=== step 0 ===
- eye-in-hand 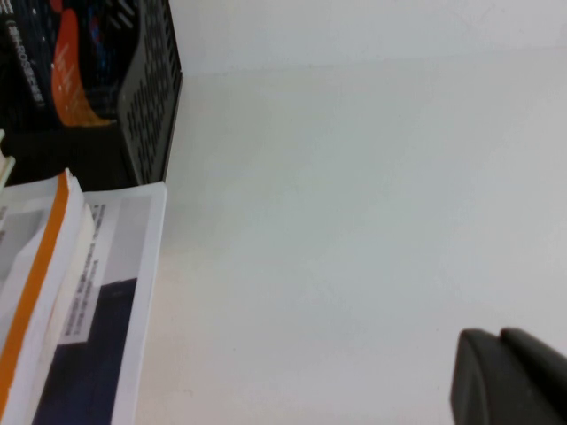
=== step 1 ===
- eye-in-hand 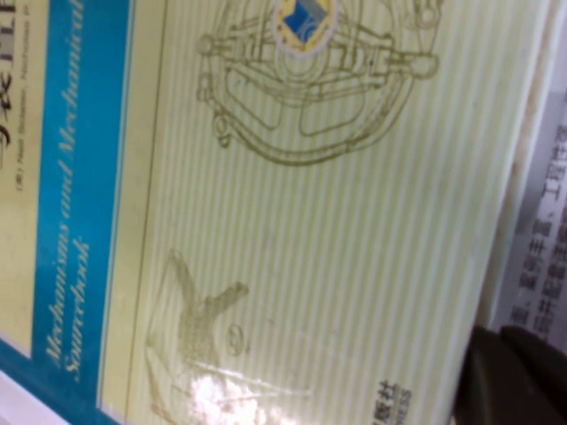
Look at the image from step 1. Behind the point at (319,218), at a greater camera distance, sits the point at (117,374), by 5.0 centimeters.
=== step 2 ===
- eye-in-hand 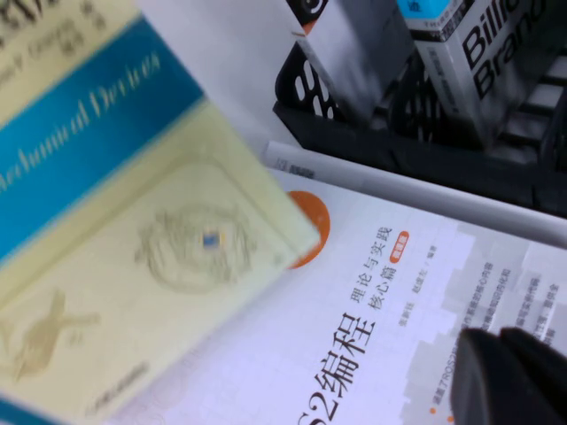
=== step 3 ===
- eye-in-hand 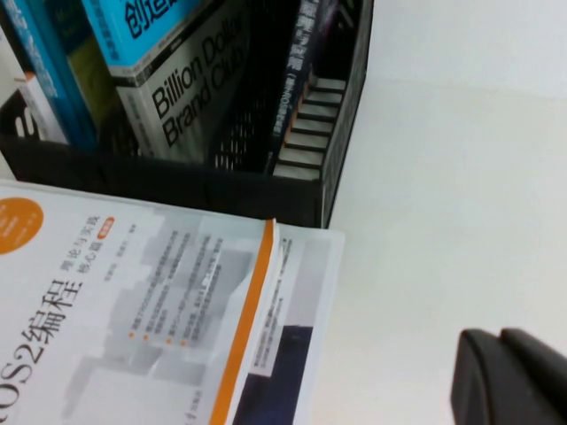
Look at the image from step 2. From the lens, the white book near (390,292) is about 28.7 centimeters away.
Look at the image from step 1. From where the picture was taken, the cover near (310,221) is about 12.8 centimeters away.
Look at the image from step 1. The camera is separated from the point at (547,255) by 12.0 centimeters.
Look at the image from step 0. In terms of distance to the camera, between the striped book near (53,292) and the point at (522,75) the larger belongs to the point at (522,75).
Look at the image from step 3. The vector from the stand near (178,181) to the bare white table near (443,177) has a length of 24.4 centimeters.
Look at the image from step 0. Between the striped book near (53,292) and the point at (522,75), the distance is 48.6 centimeters.
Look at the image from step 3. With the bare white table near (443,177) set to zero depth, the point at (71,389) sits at -20.4 centimeters.
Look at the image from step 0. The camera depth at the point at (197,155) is 45.7 centimeters.
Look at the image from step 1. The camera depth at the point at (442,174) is 11.1 centimeters.
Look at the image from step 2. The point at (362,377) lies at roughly 27.7 centimeters from the camera.
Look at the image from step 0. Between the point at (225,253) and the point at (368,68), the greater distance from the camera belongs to the point at (368,68).
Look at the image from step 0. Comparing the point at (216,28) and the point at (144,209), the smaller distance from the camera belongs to the point at (144,209).
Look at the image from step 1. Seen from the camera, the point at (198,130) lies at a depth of 14.6 centimeters.
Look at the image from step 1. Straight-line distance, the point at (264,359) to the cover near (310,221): 3.9 centimeters.
